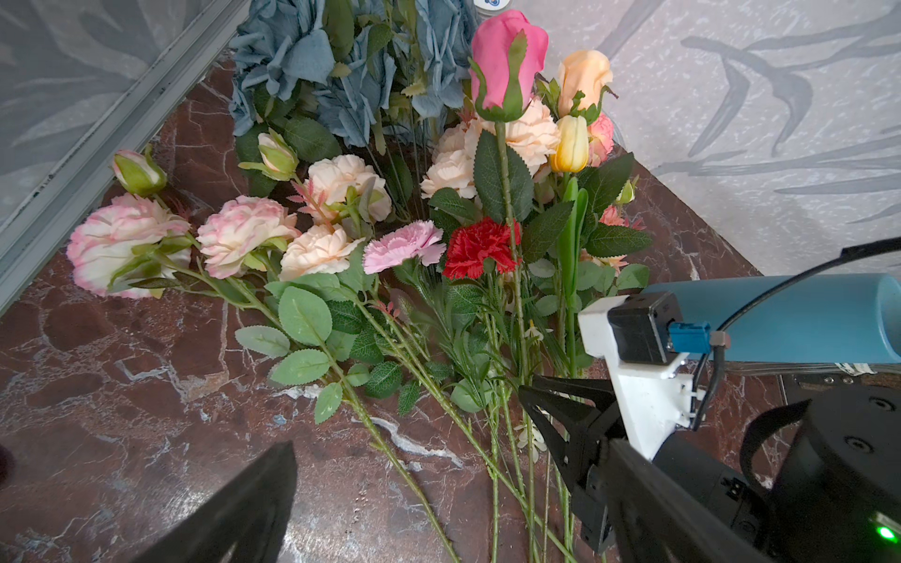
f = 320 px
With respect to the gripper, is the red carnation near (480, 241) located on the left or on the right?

Right

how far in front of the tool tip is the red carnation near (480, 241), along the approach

Approximately 6.6 inches

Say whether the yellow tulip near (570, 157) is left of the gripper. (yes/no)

No

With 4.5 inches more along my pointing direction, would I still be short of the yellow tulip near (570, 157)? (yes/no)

Yes

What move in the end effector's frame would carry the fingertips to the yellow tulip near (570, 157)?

Right 4.1 inches; up 2.1 inches; forward 8.7 inches

